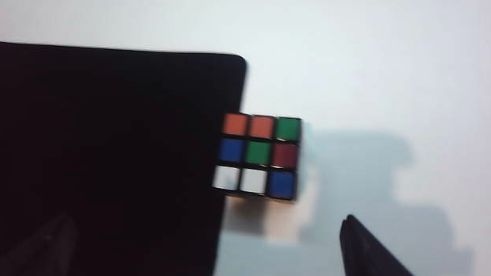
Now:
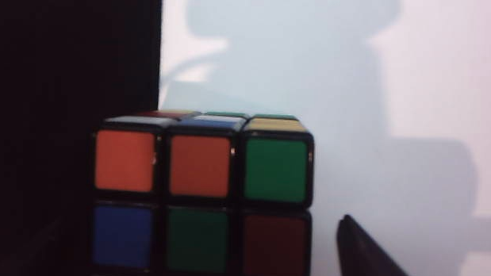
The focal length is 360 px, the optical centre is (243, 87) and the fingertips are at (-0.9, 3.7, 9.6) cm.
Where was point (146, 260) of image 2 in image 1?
[238, 158]
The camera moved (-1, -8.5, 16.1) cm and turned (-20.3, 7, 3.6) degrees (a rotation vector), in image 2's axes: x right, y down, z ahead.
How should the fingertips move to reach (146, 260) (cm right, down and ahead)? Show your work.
In image 1: (238, 158)
Lens distortion: small
With the camera's turn undone = (238, 158) rotated by (20.3, -7, -3.6) degrees = (194, 31)
Shift in y = 31 - 260 = -229 px
Pixels from centre = 31 - 87 = -56 px
Depth = (focal length * move down - pixels from centre * move ahead) / shift = (360 * (-8.5) - (-56) * 16.1) / (-229) = (-3060 - (-901.6)) / (-229) = -2158.4 / (-229) = 9.4 cm
Right of the camera = (x - centre x) * depth / focal length = (146 - 243) * 9.4 / 360 = -2.5 cm
Down from the camera = (y - centre y) * depth / focal length = (260 - 87) * 9.4 / 360 = 4.5 cm
Offset = (right, down, depth) - fingertips = (-2.5, 4.5, 9.4) - (-0.9, 3.7, 9.6) = (-1.6, 0.8, -0.2) cm
Between the fingers? yes
